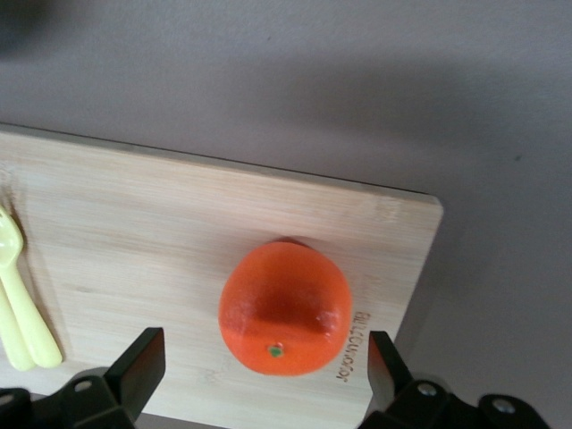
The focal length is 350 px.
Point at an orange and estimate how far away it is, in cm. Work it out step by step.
Pixel: (284, 308)
Edge pixels: (284, 242), (284, 374)
Size in the image = 374 − 242 = 132 px
Actual size ≈ 7.2 cm
Depth = focal length × actual size / size in the image = 350 × 7.2 / 132 = 19.1 cm
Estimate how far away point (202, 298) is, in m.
0.239
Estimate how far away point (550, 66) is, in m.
0.173
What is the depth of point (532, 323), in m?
0.244
